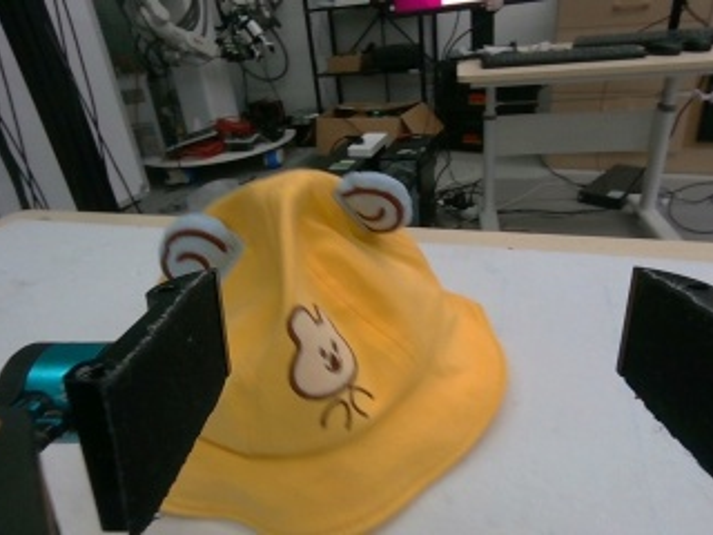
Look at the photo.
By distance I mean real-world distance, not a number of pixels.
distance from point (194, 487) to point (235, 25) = 3.1 m.
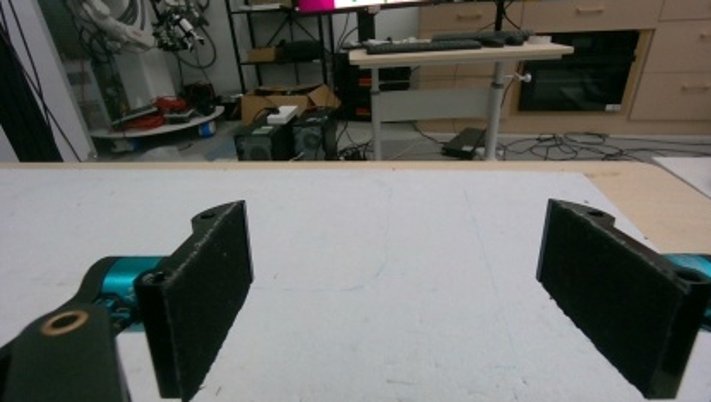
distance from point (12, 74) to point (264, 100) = 1.5 m.
